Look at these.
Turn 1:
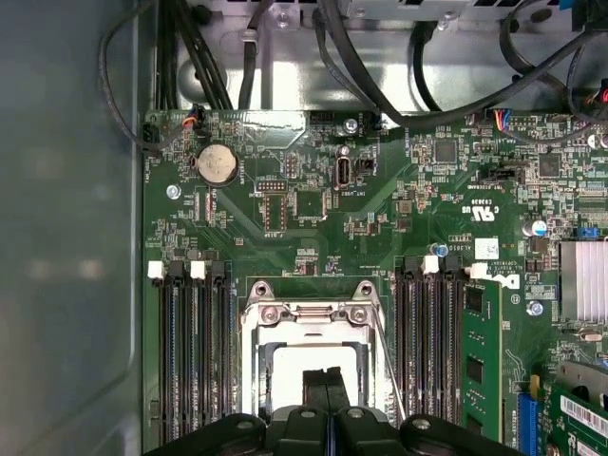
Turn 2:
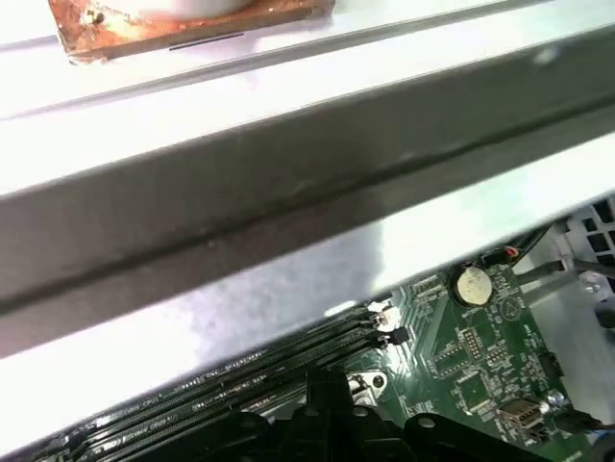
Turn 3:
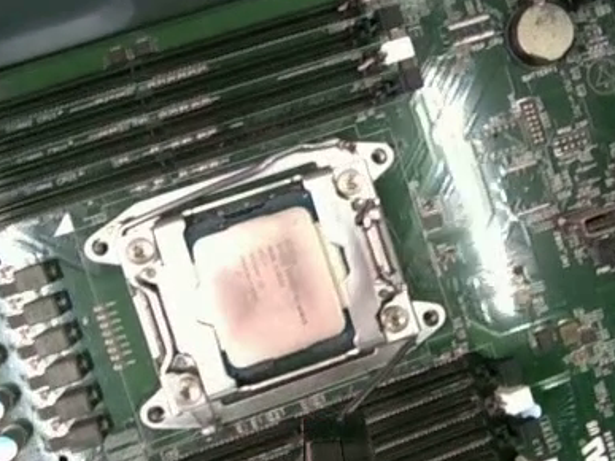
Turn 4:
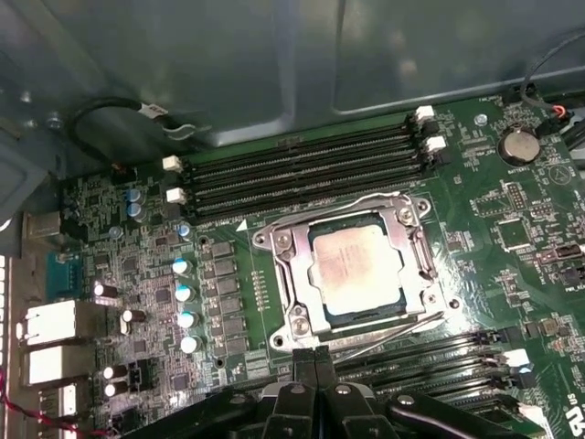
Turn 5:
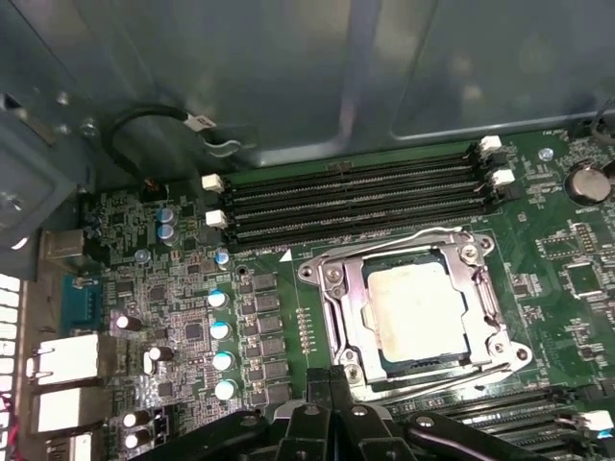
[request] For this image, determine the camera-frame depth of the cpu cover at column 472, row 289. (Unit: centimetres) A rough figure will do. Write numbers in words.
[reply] Eighteen centimetres.
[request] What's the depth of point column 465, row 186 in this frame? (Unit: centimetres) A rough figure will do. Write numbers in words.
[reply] Twenty centimetres.
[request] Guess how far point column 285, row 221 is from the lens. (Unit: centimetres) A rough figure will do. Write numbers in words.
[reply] Twenty centimetres.
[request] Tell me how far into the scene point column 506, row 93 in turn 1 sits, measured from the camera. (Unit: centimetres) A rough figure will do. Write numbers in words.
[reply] Nineteen centimetres.
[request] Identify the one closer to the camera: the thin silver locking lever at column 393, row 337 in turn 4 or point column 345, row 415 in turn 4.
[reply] Point column 345, row 415 in turn 4.
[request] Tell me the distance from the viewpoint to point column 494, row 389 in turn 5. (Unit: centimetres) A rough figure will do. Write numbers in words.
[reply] Seventeen centimetres.
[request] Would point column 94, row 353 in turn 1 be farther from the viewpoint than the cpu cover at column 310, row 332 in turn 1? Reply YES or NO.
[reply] NO.
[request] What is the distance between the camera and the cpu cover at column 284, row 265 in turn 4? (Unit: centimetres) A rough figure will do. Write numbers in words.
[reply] Twenty centimetres.
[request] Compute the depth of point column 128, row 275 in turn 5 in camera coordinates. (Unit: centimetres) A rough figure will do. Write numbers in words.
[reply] Nineteen centimetres.
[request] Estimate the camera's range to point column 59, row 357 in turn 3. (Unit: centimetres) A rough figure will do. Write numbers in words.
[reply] Twenty centimetres.
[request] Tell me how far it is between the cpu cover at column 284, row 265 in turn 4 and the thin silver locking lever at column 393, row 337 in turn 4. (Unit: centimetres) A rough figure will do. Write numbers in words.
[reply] Seven centimetres.
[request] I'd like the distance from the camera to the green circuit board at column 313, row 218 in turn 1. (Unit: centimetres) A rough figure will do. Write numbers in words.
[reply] Twenty centimetres.
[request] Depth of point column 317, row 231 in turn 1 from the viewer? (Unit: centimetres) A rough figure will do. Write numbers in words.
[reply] Twenty centimetres.
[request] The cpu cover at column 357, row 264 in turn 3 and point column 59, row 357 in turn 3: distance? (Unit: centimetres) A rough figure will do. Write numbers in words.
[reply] Ten centimetres.
